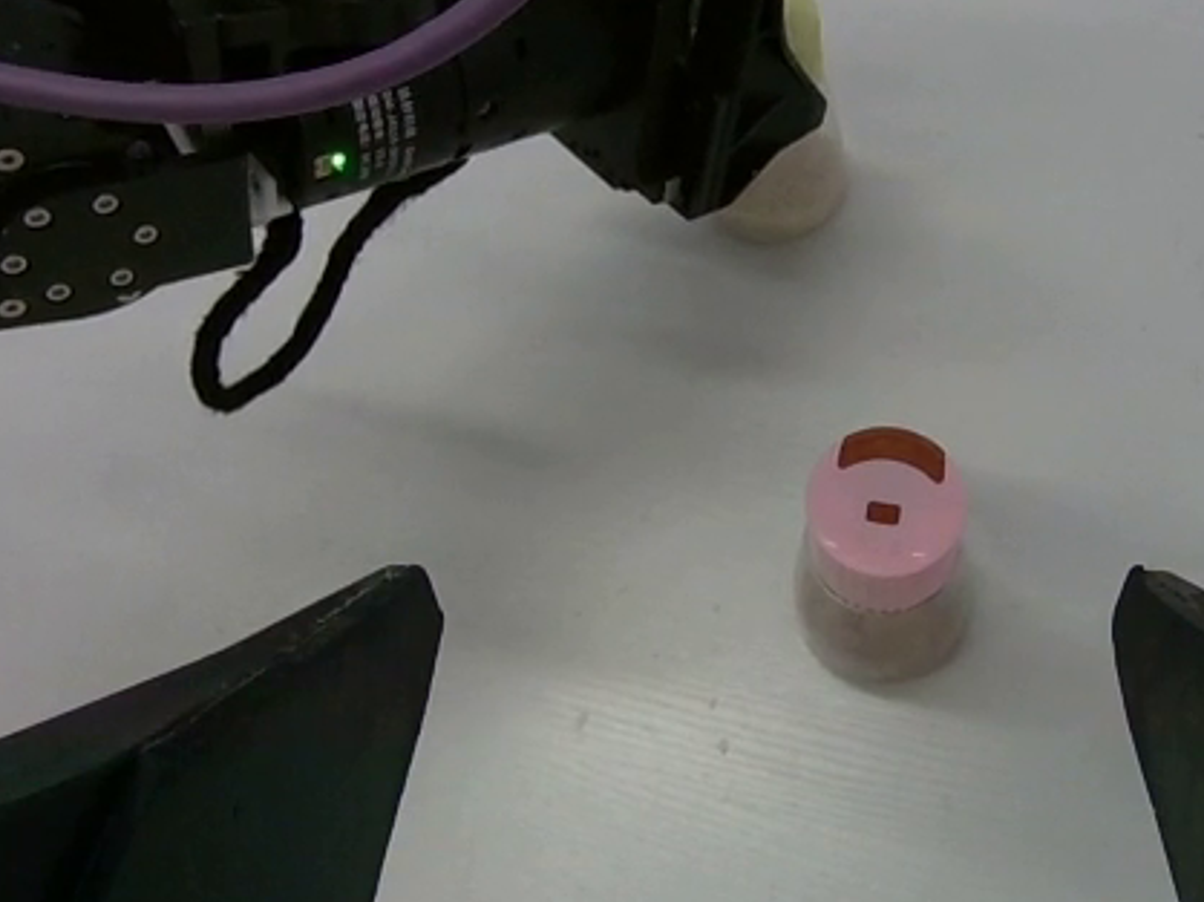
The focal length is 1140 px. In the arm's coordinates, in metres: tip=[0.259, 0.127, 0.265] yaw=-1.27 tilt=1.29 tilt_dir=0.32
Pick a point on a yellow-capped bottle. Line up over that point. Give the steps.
Yellow-capped bottle: pixel (787, 194)
Spot straight below the gripper: (830, 815)
Offset right in the image ≈ -0.010 m
Offset up in the image ≈ 0.230 m
Image right, in the arm's axes = (cos(yaw), sin(yaw)) = (cos(-1.27), sin(-1.27)) = (0.296, -0.955)
Image up, in the arm's axes = (-sin(yaw), cos(yaw)) = (0.955, 0.296)
Move = offset right × image right + offset up × image up = -0.010 × (0.296, -0.955) + 0.230 × (0.955, 0.296) = (0.217, 0.078) m
New position = tip + move = (0.259, 0.127) + (0.217, 0.078) = (0.476, 0.205) m
Length of the move = √(0.217² + 0.078²) = 0.231 m
Already lined up (within 0.02 m)? 0.231 ≥ 0.02, so no
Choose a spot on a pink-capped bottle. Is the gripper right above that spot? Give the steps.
Pink-capped bottle: pixel (882, 551)
Spot straight below the gripper: (830, 815)
Offset right in the image ≈ 0.019 m
Offset up in the image ≈ 0.059 m
Image right, in the arm's axes = (cos(yaw), sin(yaw)) = (cos(-1.27), sin(-1.27)) = (0.296, -0.955)
Image up, in the arm's axes = (-sin(yaw), cos(yaw)) = (0.955, 0.296)
Move = offset right × image right + offset up × image up = 0.019 × (0.296, -0.955) + 0.059 × (0.955, 0.296) = (0.062, -0.001) m
New position = tip + move = (0.259, 0.127) + (0.062, -0.001) = (0.321, 0.126) m
Length of the move = √(0.062² + (-0.001)²) = 0.062 m
Lined up (within 0.02 m)? 0.062 ≥ 0.02, so no
